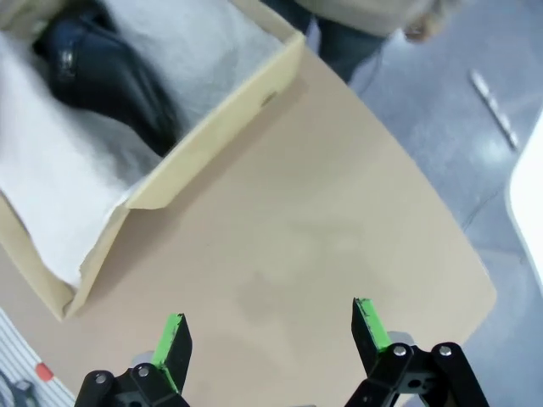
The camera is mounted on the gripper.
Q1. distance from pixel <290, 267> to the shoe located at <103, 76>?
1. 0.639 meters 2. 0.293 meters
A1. 2.

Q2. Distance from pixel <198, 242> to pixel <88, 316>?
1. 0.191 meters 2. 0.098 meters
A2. 1.

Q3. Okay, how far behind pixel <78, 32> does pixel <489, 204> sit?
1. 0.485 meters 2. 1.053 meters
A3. 2.

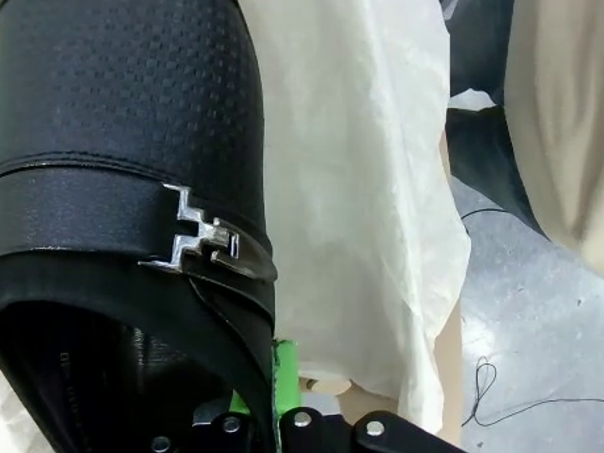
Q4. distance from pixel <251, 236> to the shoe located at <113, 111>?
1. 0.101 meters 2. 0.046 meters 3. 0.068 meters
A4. 2.

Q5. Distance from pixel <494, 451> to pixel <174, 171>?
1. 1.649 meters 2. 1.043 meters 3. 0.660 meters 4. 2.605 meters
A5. 1.

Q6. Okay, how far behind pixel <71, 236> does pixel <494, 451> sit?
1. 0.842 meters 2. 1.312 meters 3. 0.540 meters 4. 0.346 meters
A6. 2.

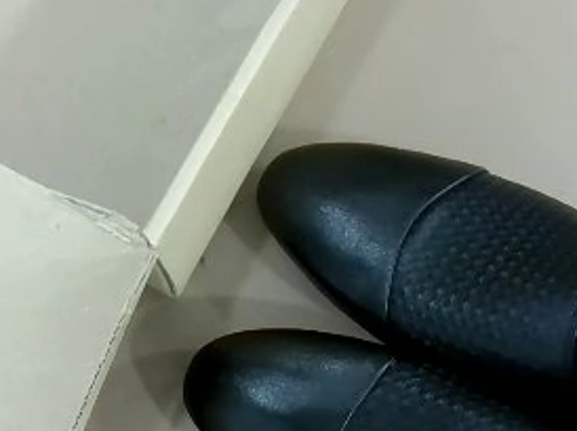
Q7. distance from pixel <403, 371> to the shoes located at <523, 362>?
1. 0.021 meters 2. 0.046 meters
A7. 2.

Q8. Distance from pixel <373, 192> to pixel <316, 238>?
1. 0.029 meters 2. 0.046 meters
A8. 1.

